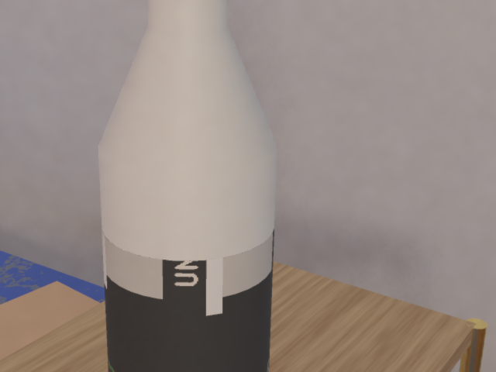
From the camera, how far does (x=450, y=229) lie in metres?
0.97

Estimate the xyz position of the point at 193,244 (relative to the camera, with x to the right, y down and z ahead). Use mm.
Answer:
(-22, 23, 312)

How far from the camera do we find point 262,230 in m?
0.33

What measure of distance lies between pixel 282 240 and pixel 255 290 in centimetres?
77.9

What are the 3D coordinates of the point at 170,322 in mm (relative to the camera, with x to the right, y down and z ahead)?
(-32, 56, 324)

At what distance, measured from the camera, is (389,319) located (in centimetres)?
57.0

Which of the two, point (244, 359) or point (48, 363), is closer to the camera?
point (244, 359)

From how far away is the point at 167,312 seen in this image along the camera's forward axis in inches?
12.71

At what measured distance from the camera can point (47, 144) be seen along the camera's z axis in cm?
131.6

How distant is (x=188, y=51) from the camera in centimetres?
30.4

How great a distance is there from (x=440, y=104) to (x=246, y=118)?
66.0 cm

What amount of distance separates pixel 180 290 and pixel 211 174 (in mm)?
51

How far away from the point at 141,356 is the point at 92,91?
0.94 metres

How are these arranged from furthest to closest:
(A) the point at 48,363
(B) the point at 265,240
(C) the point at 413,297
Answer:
(C) the point at 413,297, (A) the point at 48,363, (B) the point at 265,240

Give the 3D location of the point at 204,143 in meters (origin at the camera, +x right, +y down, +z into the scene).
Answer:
(-0.017, -0.016, 0.303)

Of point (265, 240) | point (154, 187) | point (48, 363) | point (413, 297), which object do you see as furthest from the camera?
point (413, 297)

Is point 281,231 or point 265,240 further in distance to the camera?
point 281,231

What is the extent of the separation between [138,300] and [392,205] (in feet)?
2.35

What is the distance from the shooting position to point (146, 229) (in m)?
0.31

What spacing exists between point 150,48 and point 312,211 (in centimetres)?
77.8

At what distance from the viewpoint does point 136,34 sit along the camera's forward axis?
3.760ft

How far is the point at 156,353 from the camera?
1.086ft
